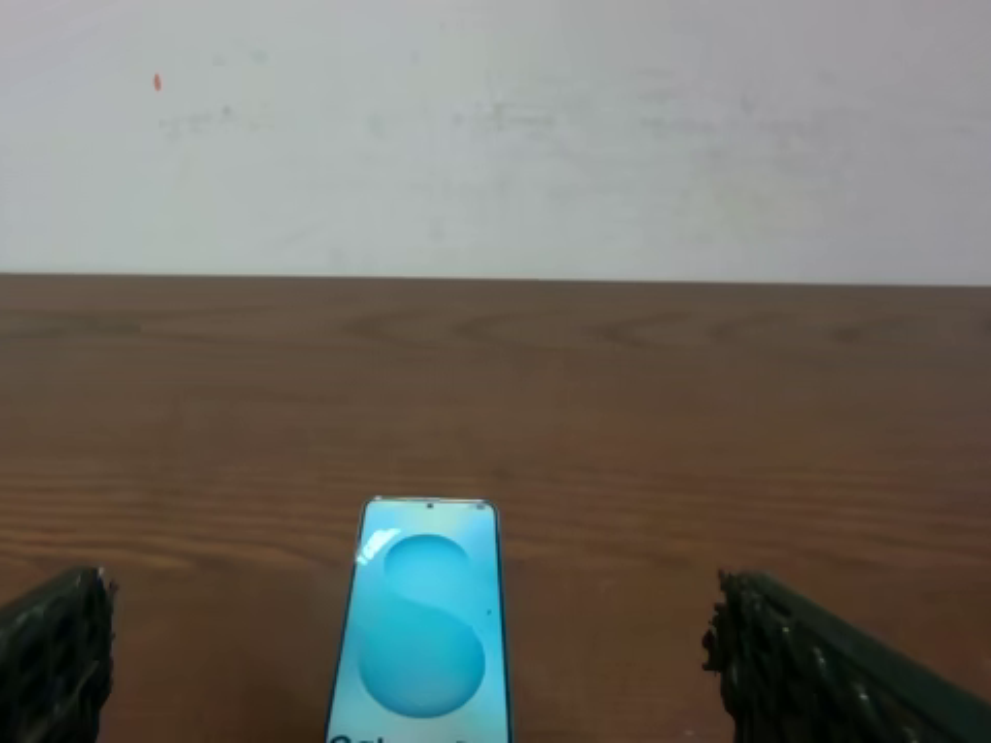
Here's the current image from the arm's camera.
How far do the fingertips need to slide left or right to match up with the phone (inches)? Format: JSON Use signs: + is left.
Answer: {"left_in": -0.2}
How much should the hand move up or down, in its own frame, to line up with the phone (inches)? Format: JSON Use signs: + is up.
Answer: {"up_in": -5.9}
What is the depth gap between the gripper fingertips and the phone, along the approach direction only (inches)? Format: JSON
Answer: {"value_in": 4.8}
